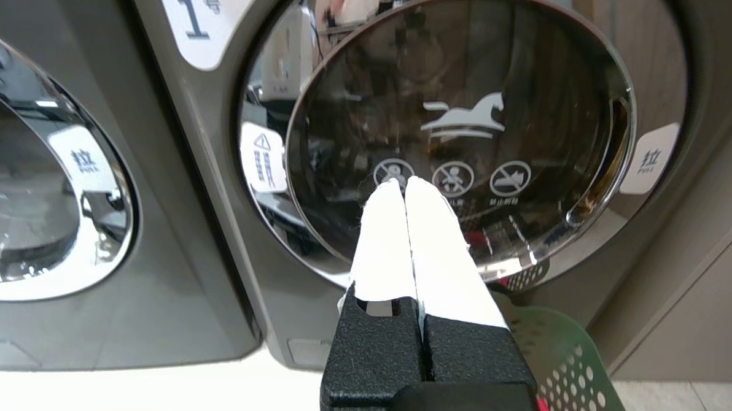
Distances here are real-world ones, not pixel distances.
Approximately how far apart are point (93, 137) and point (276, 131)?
24.9 centimetres

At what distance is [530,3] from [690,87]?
24.0 centimetres

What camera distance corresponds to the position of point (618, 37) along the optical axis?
417 millimetres

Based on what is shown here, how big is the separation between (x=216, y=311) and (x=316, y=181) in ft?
1.37

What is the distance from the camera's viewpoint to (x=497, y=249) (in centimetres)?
60.3

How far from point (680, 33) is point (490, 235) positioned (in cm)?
33.0

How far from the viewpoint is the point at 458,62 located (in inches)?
17.04

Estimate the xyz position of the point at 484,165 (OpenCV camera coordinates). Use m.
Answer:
(0.156, -0.053, 0.520)

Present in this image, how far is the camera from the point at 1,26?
42.2cm

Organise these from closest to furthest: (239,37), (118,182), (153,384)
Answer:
(239,37) → (118,182) → (153,384)

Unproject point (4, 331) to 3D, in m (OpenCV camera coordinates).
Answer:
(-0.722, 0.252, 0.782)

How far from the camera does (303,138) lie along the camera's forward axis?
1.609ft

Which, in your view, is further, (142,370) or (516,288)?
(142,370)

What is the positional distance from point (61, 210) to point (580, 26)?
2.424ft

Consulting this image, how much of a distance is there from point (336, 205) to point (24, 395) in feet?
2.85

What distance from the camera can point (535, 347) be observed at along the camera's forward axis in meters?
0.70

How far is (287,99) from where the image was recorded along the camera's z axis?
453mm

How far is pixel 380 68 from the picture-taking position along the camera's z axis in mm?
435

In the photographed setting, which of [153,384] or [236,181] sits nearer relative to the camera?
[236,181]

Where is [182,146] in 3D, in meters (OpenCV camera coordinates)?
(-0.265, -0.085, 0.567)

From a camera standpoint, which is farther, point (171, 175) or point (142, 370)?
point (142, 370)

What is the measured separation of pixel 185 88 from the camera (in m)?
0.46

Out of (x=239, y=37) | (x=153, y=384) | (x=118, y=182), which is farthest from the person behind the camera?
(x=153, y=384)
